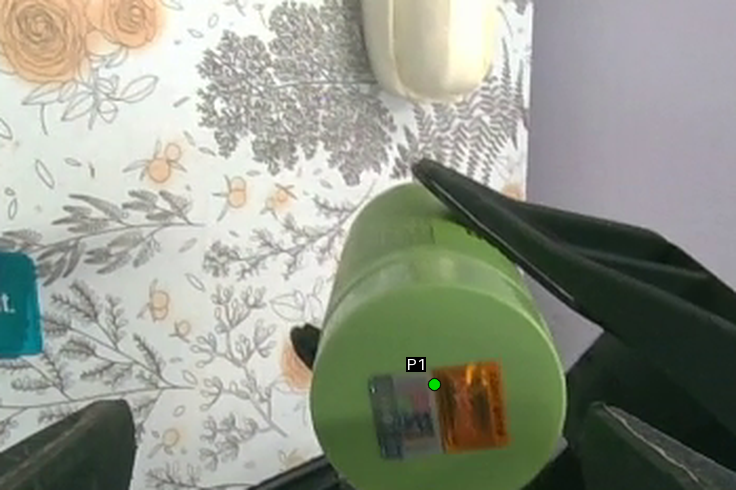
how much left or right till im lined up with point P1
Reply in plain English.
The lateral offset of point P1 from the gripper fingertips is 0.015 m to the right.
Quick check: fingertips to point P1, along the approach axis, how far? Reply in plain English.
Moving straight along its axis, the tool tip reaches the level of point P1 after 0.010 m.
